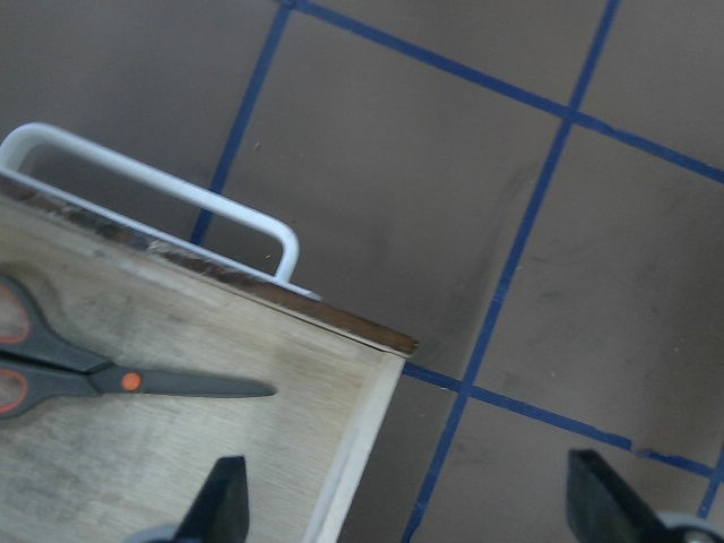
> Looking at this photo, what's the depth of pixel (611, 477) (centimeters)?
12.5
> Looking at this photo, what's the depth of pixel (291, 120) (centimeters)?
40.8
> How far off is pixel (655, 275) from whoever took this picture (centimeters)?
43.6
